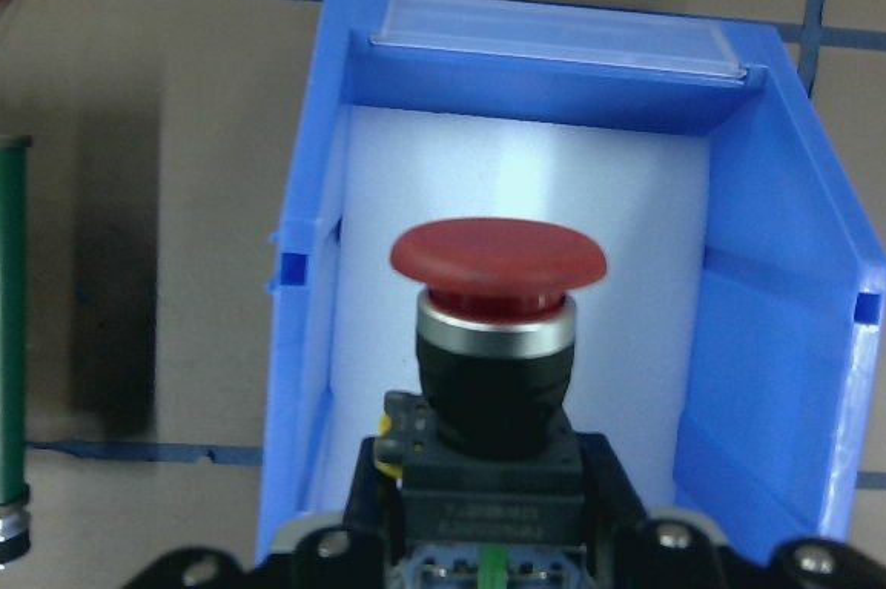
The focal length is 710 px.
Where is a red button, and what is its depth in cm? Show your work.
Position in the image: (482, 267)
Edges: (398, 269), (605, 269)
Span in pixels = 605 - 398 = 207 px
Physical span ≈ 4.1 cm
Distance = focal length · physical span / span in pixels = 710 · 4.1 / 207 = 14.1 cm
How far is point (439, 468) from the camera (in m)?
0.133
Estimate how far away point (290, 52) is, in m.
0.351
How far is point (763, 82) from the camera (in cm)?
29.8
